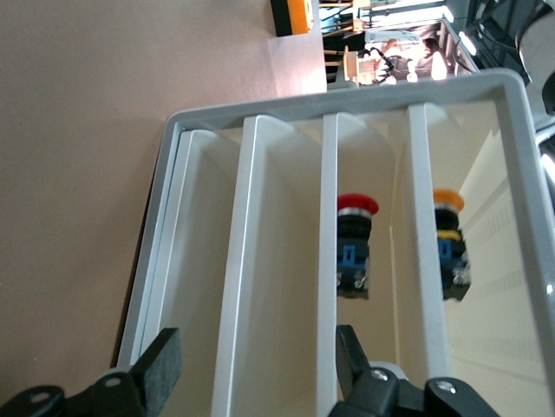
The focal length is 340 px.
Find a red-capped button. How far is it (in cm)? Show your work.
Position in the image: (356, 234)
Edges: (355, 297), (358, 194)
Apparent size = sqrt((358 - 355)^2 + (297 - 194)^2) = 103 px
True size ≈ 7.9 cm
Distance from the camera = focal length * true size / apparent size = 340 * 7.9 / 103 = 26.1 cm
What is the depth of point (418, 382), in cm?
21.2
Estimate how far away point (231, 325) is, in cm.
23.2
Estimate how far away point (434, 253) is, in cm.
21.6
